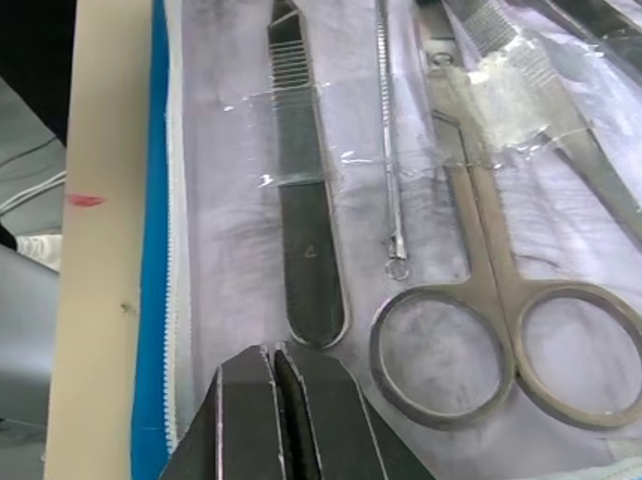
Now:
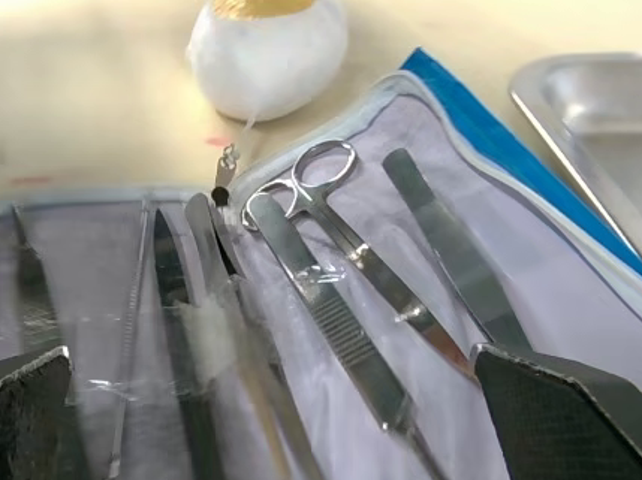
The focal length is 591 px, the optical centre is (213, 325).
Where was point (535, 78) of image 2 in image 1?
out of view
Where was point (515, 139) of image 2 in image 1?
out of view
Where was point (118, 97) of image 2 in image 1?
out of view
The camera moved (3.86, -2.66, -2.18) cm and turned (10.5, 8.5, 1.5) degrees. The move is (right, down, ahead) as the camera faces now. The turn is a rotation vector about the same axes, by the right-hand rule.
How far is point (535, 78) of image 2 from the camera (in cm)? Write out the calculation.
In image 1: out of view, so can't triangulate
Estimated depth ≈ 24.6 cm
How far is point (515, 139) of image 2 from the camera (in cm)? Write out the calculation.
In image 1: out of view, so can't triangulate
Estimated depth ≈ 20.5 cm
